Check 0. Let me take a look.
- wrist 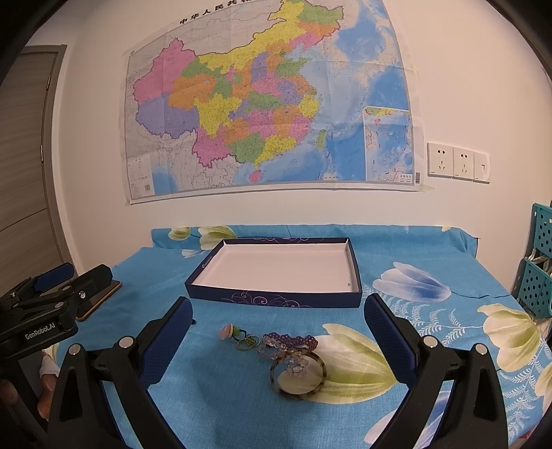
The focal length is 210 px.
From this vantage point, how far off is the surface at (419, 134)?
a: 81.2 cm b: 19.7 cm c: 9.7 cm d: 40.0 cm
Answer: d
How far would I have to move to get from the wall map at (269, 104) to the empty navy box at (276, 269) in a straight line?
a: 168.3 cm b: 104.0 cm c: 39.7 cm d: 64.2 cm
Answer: c
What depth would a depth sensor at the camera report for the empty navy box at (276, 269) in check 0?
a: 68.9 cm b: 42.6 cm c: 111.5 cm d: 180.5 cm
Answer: b
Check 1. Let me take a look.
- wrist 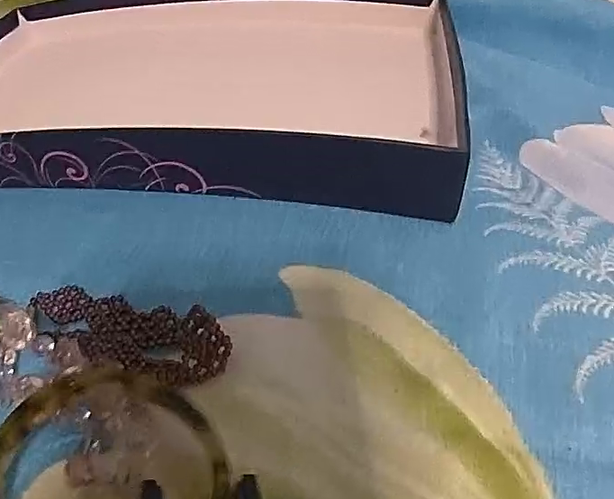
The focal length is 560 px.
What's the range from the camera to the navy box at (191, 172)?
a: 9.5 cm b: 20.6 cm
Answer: b
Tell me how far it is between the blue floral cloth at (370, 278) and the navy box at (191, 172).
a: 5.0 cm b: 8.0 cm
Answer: b
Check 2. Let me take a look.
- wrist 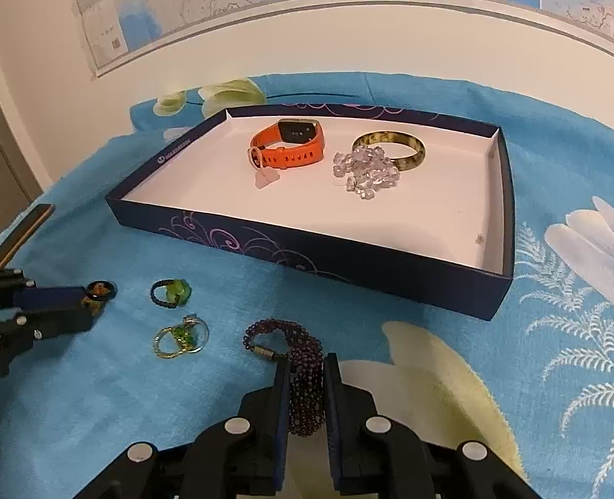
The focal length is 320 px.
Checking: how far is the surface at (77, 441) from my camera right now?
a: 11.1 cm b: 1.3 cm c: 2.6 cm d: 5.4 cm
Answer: a
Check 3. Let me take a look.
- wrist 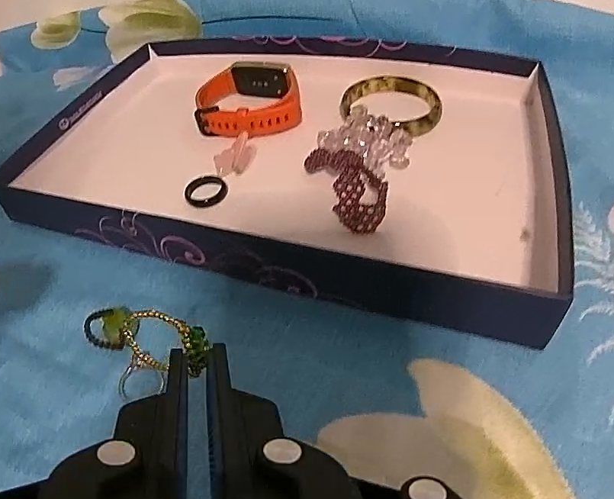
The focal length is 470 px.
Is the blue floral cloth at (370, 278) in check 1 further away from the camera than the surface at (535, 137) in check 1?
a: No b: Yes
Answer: a
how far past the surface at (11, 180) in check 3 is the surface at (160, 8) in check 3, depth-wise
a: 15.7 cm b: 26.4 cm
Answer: a
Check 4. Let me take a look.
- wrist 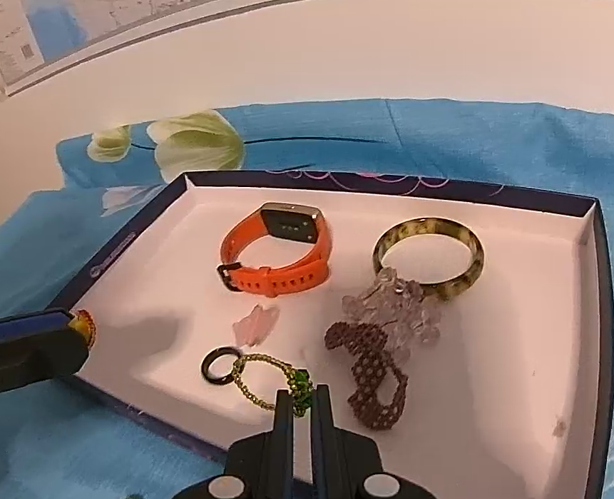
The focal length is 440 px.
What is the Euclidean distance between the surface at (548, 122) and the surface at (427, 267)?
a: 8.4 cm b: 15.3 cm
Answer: b
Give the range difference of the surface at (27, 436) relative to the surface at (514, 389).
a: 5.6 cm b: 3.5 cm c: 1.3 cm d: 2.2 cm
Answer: b
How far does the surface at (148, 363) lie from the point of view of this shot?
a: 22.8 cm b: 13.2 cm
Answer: a
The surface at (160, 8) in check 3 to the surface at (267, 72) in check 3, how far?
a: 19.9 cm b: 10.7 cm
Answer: a
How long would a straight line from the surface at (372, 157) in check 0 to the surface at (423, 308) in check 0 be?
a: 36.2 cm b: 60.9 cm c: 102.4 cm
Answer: a
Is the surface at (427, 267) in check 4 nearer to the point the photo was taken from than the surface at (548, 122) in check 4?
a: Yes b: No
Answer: a
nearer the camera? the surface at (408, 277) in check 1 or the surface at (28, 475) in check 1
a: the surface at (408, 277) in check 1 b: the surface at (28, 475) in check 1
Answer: b
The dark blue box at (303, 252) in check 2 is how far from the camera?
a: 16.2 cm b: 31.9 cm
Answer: a
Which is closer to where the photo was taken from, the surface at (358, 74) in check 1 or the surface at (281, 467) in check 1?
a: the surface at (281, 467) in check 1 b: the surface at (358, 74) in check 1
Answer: a
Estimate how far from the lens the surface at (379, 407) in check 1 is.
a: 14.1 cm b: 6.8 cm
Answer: a
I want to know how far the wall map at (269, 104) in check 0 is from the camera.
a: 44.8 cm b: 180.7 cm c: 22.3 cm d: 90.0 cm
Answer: a
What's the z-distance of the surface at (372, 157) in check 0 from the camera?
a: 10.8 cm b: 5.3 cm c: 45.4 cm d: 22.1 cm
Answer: c
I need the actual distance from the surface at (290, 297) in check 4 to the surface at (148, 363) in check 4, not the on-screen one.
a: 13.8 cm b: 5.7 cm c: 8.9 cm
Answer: c
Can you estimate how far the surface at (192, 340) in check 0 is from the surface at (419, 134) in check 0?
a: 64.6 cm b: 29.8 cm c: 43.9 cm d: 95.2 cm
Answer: a
